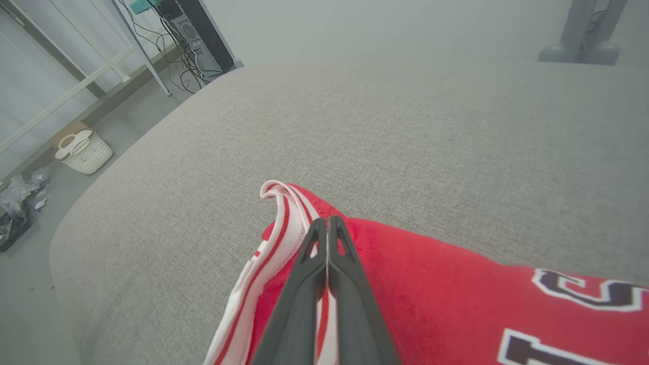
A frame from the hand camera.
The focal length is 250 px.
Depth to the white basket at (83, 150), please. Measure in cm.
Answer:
126.6 centimetres
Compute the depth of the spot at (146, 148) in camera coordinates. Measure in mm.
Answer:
403 millimetres
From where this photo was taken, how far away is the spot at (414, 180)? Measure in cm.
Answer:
17.9 centimetres
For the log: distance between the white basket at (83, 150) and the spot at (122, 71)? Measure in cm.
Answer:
79.4 centimetres
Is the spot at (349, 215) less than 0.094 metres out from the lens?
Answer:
nope
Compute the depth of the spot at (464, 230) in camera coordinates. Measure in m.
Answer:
0.145 metres
